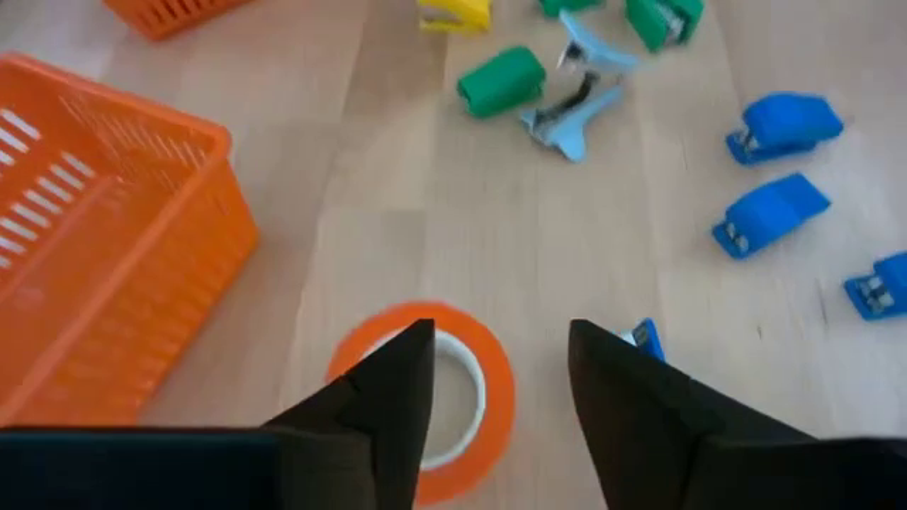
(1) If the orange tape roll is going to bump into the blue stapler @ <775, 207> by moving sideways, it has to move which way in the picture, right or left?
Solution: right
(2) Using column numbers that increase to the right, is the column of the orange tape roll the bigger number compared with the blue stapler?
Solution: no
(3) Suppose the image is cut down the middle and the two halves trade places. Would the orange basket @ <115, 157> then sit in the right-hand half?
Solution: yes
